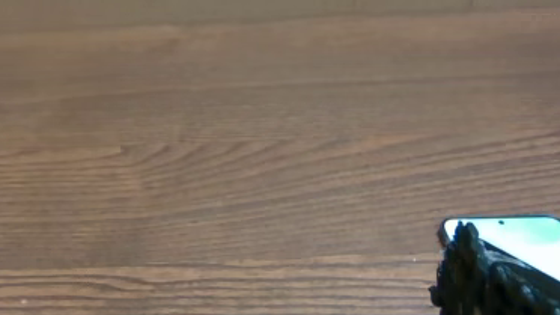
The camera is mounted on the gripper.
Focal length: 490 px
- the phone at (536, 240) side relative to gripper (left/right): Right.
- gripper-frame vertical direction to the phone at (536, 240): Down.
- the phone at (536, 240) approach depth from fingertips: 5.9in.
